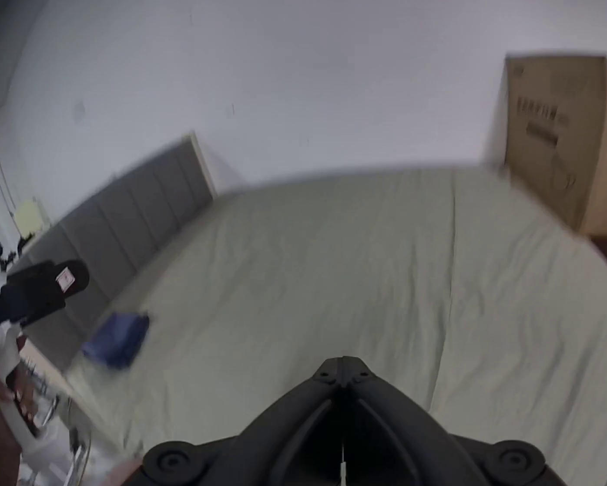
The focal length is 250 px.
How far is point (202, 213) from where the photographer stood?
3.802 ft

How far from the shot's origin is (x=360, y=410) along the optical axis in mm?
69

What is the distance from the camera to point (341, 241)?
2.085ft

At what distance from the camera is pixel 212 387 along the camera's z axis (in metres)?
0.38

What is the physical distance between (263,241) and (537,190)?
37.91 inches

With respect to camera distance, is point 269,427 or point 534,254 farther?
point 534,254

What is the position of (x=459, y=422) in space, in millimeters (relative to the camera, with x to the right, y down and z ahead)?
(198, 237, 221)

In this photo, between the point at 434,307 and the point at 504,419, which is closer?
the point at 504,419

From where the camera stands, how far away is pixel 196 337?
493mm

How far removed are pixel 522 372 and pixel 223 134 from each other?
1.42 metres

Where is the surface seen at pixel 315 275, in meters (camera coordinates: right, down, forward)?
(0.027, 0.072, 0.554)

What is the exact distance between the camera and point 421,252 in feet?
1.68

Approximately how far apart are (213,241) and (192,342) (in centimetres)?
44.4

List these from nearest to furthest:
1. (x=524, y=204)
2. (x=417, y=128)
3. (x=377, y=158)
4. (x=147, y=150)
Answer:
(x=524, y=204), (x=417, y=128), (x=377, y=158), (x=147, y=150)

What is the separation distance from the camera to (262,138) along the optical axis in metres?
1.14

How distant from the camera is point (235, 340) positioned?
0.46m

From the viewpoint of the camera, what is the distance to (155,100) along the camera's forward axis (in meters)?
1.13

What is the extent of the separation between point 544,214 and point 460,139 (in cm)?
52.6

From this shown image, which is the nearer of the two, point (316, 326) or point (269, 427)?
point (269, 427)

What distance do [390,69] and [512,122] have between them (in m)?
0.56

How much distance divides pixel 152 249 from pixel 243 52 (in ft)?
3.10

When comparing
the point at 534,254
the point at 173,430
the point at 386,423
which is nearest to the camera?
the point at 386,423

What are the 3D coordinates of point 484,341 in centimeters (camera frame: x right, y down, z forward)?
(28.4, 15.6, 30.0)
